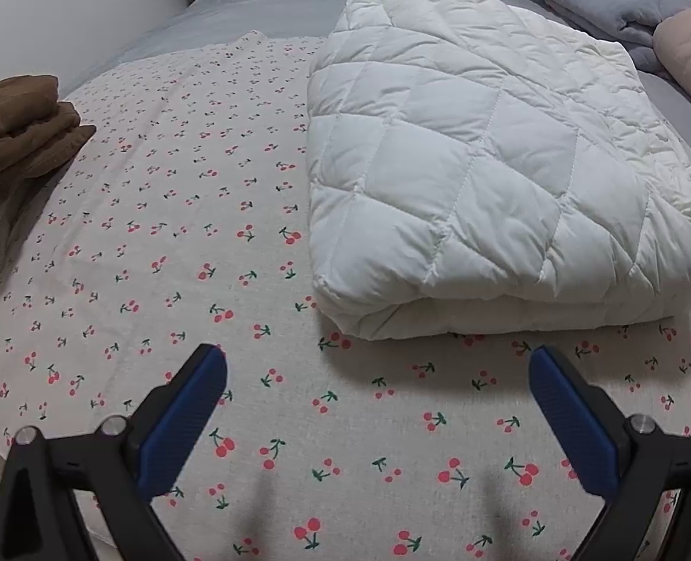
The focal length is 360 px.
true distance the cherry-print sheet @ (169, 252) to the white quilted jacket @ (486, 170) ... 25 centimetres
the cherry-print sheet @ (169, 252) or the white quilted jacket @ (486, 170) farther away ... the cherry-print sheet
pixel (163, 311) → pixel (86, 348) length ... 7 centimetres
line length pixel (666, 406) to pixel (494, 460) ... 13 centimetres
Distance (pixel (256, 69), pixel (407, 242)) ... 50 centimetres
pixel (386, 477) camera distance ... 17 centimetres
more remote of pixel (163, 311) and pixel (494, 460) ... pixel (163, 311)
